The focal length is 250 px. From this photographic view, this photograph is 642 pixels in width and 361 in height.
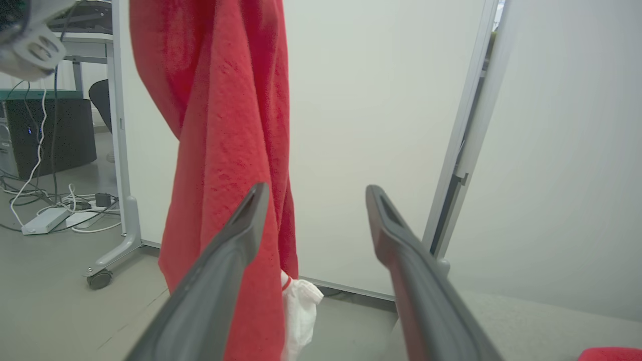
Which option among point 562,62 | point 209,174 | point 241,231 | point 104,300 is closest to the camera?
point 241,231

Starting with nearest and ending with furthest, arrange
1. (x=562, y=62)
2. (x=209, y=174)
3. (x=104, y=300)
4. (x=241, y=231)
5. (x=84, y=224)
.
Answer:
(x=241, y=231), (x=209, y=174), (x=562, y=62), (x=104, y=300), (x=84, y=224)

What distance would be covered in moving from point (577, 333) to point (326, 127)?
617mm

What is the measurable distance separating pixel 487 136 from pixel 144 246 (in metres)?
1.247

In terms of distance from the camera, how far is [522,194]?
0.629 m

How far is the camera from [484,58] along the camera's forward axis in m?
0.562

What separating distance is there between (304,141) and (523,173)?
579mm

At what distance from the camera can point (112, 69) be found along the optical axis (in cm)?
71.8

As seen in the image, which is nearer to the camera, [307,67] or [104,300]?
[307,67]

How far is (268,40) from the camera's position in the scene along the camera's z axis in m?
0.129

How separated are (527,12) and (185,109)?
733mm

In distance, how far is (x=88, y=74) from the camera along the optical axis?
58.62 inches

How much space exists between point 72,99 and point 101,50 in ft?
3.882

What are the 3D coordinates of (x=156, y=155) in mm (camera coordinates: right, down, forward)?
(-521, -74, 783)

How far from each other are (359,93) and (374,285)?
0.583m

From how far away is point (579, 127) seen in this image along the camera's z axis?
22.02 inches

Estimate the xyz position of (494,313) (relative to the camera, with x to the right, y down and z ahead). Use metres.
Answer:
(0.279, 0.214, 0.377)

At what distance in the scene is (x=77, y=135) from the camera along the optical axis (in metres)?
1.603

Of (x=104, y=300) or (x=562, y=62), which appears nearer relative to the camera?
(x=562, y=62)

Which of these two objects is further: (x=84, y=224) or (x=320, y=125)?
(x=84, y=224)

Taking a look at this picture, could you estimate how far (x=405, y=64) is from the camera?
594 mm

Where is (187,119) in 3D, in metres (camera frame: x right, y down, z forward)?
(-0.069, -0.031, 0.128)

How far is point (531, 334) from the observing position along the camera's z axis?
13.03 inches
